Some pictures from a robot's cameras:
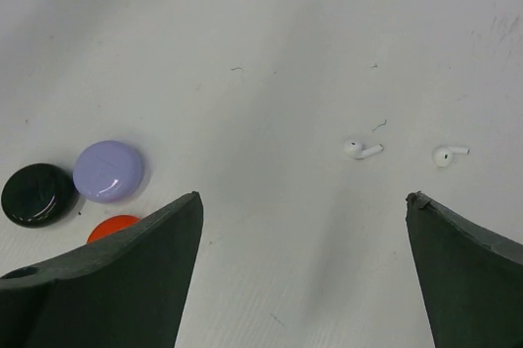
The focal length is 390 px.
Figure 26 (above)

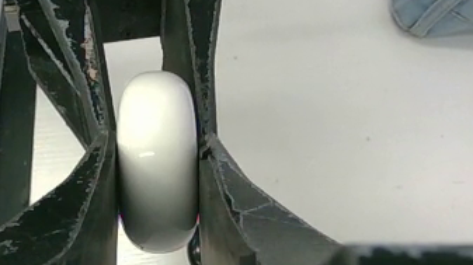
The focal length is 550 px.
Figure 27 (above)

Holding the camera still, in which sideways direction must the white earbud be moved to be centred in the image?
right
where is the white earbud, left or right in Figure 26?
right
